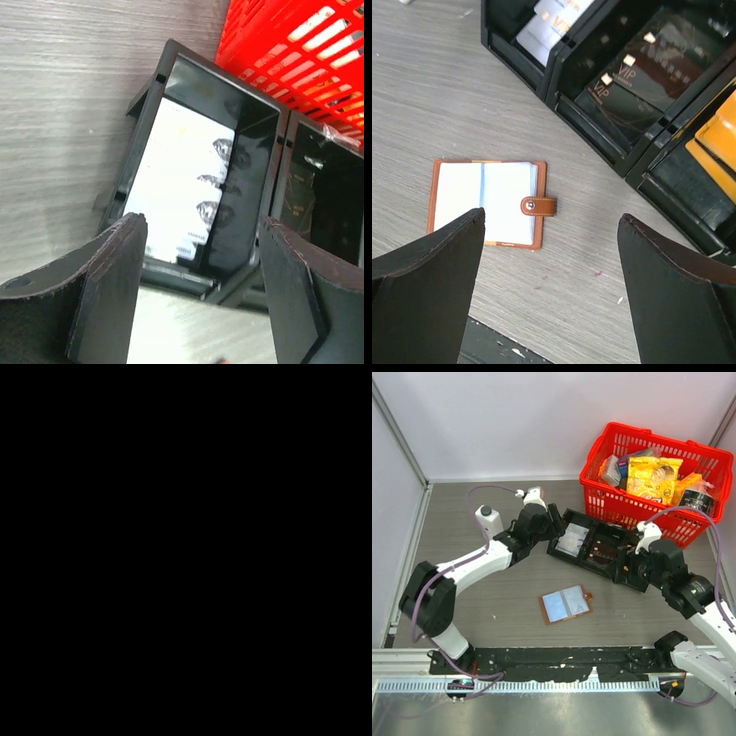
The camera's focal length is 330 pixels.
<question>Please report the left/right offset of the whitish credit card @ (176, 178) from the gripper. Measure in inches. Number only. Positive means left.</question>
<answer>1.0</answer>
